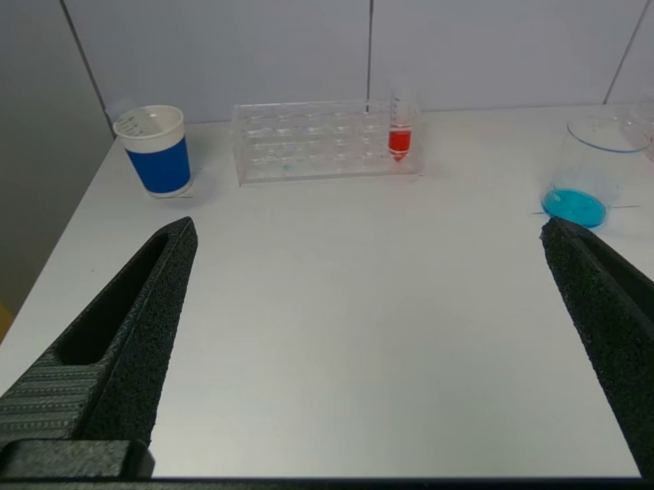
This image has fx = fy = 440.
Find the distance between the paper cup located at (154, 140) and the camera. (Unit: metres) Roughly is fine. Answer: 0.49
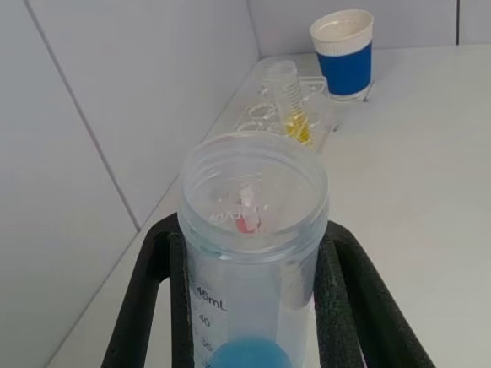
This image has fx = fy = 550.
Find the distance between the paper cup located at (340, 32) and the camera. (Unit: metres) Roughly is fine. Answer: 0.69
